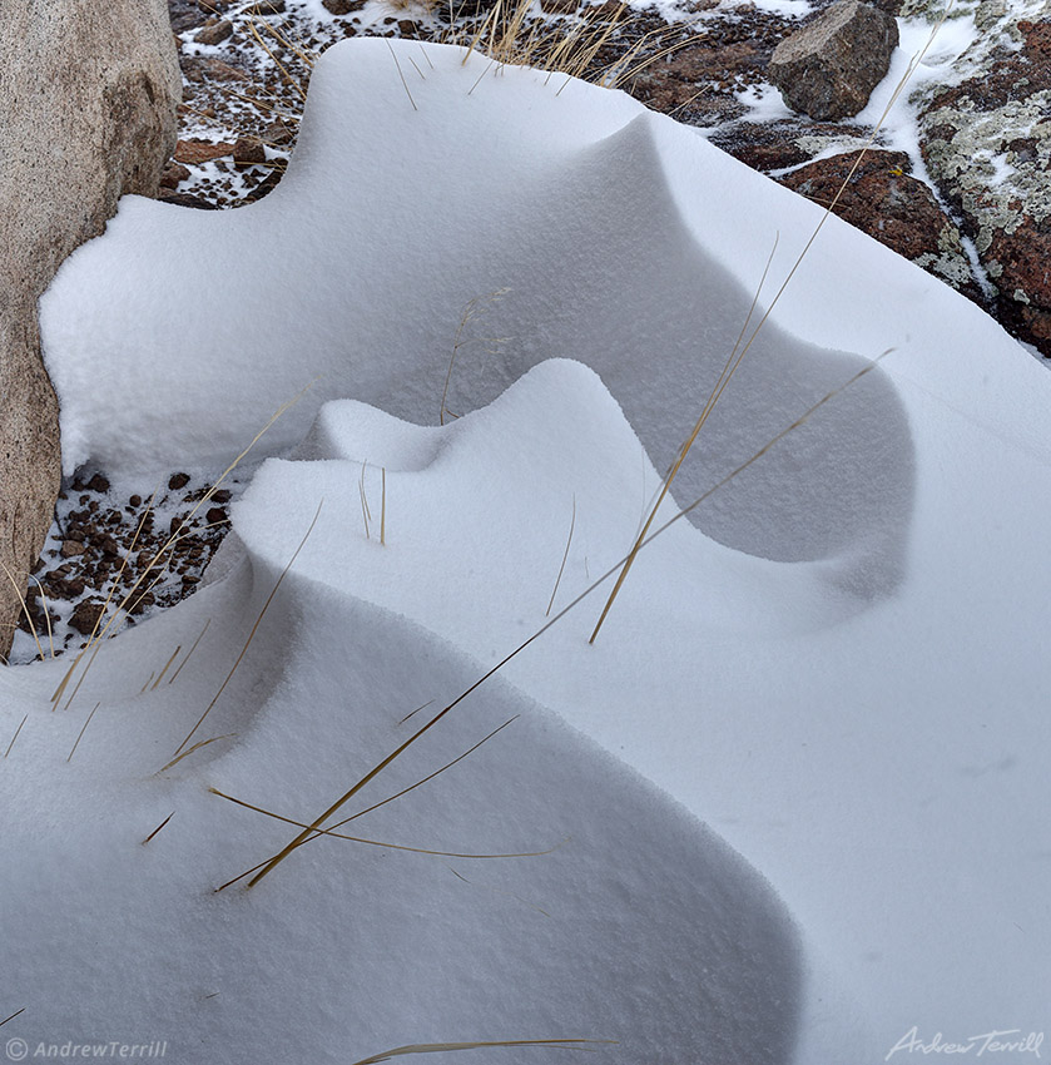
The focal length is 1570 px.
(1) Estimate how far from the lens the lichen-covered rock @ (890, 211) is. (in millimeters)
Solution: 1408
